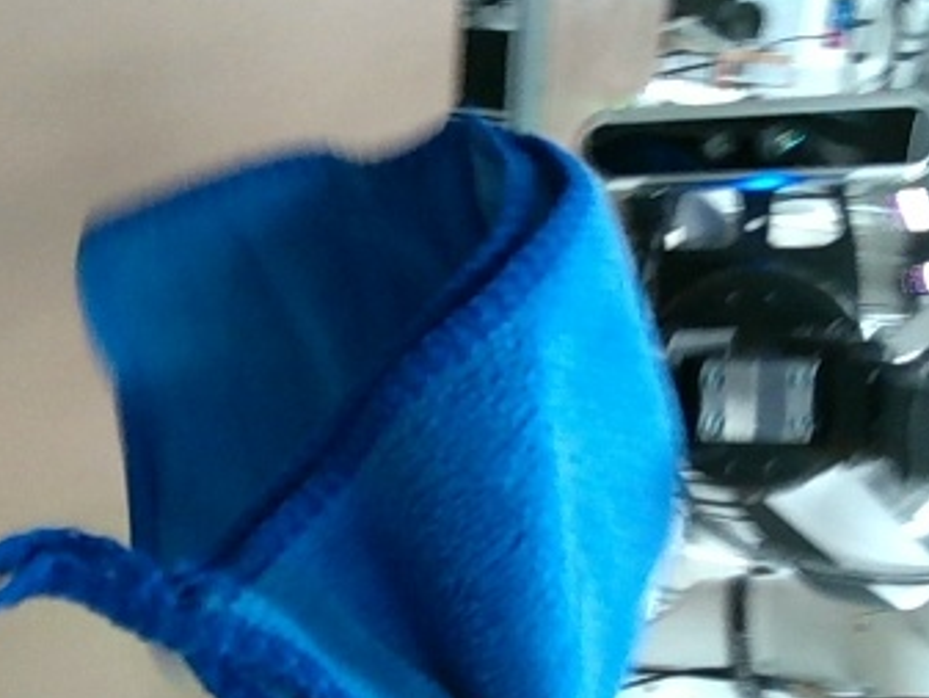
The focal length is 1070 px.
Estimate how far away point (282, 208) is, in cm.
16.2
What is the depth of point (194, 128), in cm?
82.2
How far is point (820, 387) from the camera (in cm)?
29.2
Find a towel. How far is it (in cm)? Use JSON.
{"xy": [398, 406], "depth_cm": 13.2}
